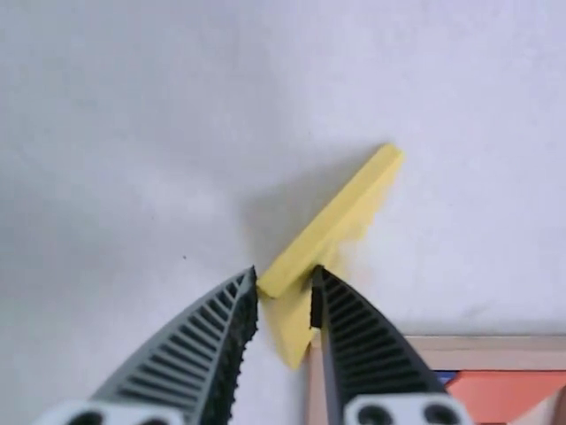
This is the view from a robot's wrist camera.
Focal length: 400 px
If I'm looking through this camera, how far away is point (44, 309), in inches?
about 6.0 in
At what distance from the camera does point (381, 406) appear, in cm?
about 7.5 cm
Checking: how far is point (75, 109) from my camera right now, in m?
about 0.129 m
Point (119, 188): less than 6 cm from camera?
no
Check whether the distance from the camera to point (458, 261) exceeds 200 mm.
no
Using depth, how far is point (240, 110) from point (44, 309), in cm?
about 10.6 cm
